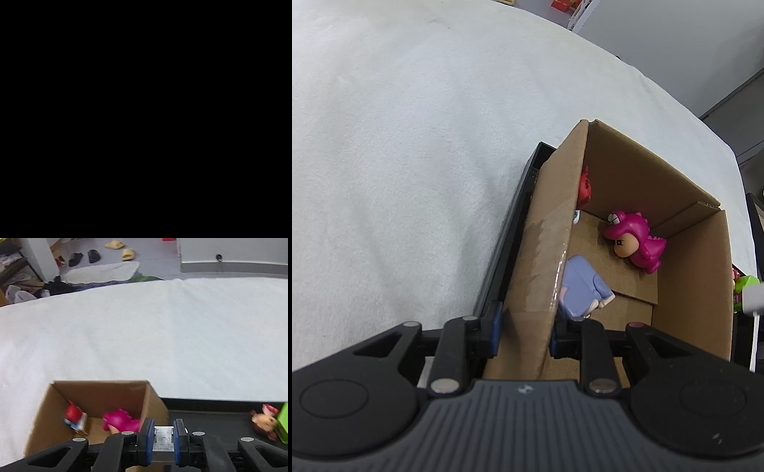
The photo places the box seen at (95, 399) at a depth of thirty-one centimetres.
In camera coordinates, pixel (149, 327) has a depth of forty-eight centimetres.
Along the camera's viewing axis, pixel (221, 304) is forty-eight centimetres out.
